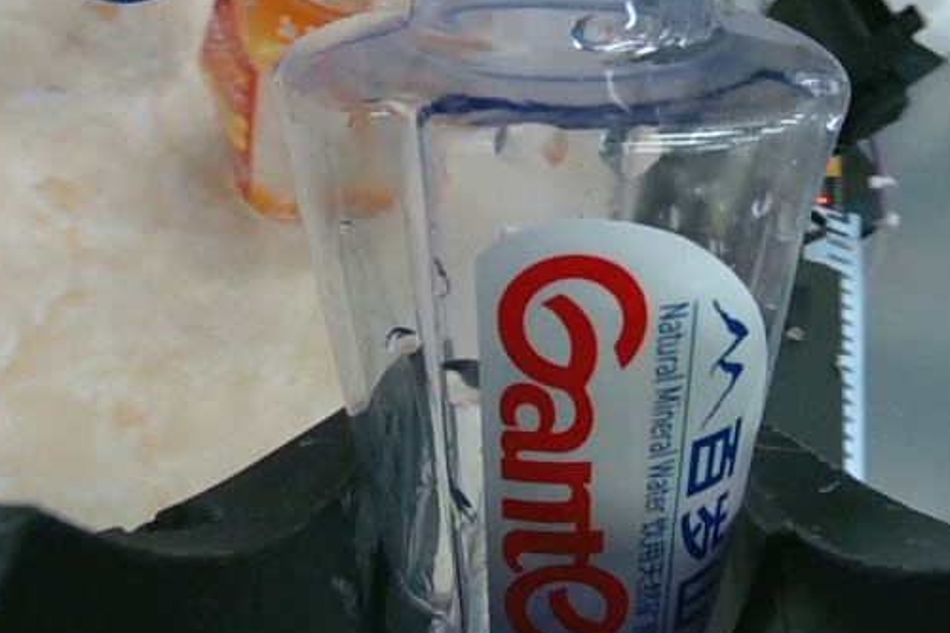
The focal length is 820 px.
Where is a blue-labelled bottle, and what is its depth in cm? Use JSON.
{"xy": [589, 113], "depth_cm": 6.2}
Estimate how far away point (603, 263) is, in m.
0.06
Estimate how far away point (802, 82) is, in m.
0.07
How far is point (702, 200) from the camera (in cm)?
6.3
